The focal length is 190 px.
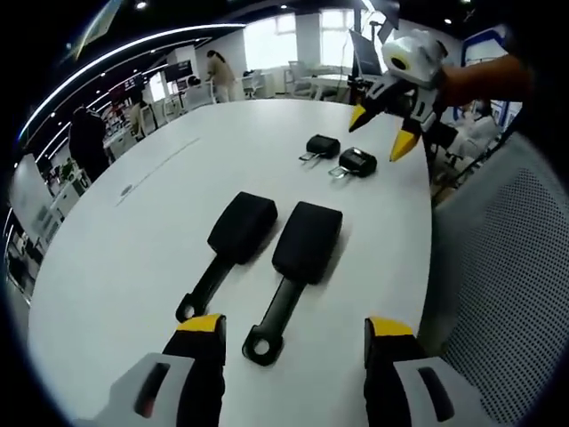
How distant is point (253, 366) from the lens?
12.7cm

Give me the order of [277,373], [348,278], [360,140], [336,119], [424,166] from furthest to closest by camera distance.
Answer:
[336,119]
[360,140]
[424,166]
[348,278]
[277,373]

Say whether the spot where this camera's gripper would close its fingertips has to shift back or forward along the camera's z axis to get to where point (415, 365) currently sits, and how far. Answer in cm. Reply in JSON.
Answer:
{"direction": "back", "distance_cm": 6.7}

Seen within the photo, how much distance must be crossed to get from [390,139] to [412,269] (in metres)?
0.340

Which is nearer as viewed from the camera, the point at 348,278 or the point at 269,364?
the point at 269,364

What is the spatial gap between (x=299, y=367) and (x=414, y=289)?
13.7 cm

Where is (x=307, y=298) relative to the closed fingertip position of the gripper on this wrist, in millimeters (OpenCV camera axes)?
(10, 8, 51)

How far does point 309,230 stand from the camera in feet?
0.586

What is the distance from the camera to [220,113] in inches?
22.72

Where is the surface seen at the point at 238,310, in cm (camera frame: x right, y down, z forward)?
(-5.0, 7.9, 16.1)

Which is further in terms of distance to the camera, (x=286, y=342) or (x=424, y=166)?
(x=424, y=166)

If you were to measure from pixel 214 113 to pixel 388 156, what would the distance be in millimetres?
639

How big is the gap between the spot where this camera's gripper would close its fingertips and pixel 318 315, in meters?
0.049

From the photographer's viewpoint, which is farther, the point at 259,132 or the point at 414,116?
the point at 259,132

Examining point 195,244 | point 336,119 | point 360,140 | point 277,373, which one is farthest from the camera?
point 336,119

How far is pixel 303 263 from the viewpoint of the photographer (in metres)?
0.162

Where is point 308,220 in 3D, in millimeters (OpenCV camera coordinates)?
(17, -7, 185)

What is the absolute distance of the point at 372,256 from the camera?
0.189 meters

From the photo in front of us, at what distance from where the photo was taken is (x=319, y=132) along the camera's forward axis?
1.260ft

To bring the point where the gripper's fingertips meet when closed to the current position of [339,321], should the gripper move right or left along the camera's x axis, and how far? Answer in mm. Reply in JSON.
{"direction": "right", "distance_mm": 39}

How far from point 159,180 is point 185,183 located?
0.092m

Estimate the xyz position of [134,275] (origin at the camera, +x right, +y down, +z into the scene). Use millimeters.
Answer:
(-213, 65, 183)

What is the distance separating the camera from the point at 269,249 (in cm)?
20.2

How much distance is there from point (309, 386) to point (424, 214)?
253 millimetres

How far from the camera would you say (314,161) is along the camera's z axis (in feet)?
1.003

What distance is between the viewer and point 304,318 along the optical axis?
0.155m

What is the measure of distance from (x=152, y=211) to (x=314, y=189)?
0.271 metres
